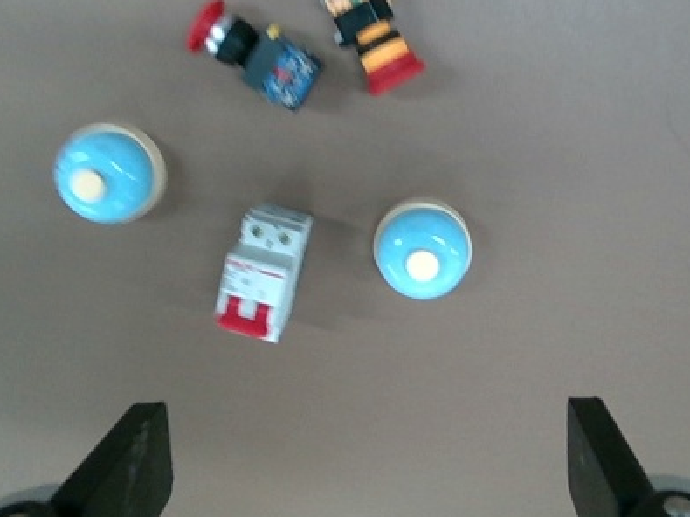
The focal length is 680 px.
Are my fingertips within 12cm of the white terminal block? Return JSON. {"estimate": false}
